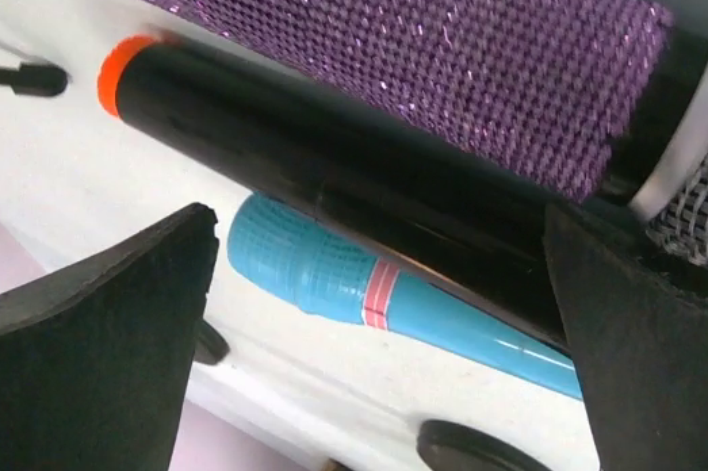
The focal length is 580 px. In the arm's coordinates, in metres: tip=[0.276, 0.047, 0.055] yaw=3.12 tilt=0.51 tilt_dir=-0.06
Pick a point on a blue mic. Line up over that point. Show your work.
Blue mic: at (371, 283)
Where the gripper would land: (423, 152)
Offset right in the picture ≈ -0.010 m
Offset up in the picture ≈ -0.061 m
Picture right, in the arm's axes = (cos(yaw), sin(yaw)) = (cos(3.12), sin(3.12)) = (-1.000, 0.022)
Picture up, in the arm's axes = (-sin(yaw), cos(yaw)) = (-0.022, -1.000)
Move = offset right · picture right + offset up · picture up = -0.010 · (-1.000, 0.022) + (-0.061) · (-0.022, -1.000) = (0.011, 0.061) m
Goal = tip + move = (0.276, 0.047) + (0.011, 0.061) = (0.287, 0.108) m
Length of the move = √(0.011² + 0.061²) = 0.062 m
Already lined up (within 0.02 m)? 0.062 ≥ 0.02, so no
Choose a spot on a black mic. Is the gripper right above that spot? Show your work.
Black mic: at (347, 168)
Where the gripper would land: (423, 152)
Offset right in the picture ≈ -0.019 m
Offset up in the picture ≈ -0.007 m
Picture right, in the arm's axes = (cos(yaw), sin(yaw)) = (cos(3.12), sin(3.12)) = (-1.000, 0.022)
Picture up, in the arm's axes = (-sin(yaw), cos(yaw)) = (-0.022, -1.000)
Move = offset right · picture right + offset up · picture up = -0.019 · (-1.000, 0.022) + (-0.007) · (-0.022, -1.000) = (0.019, 0.007) m
Goal = tip + move = (0.276, 0.047) + (0.019, 0.007) = (0.295, 0.054) m
Length of the move = √(0.019² + 0.007²) = 0.02025 m
Lined up (within 0.02 m)? 0.02025 ≥ 0.02, so no
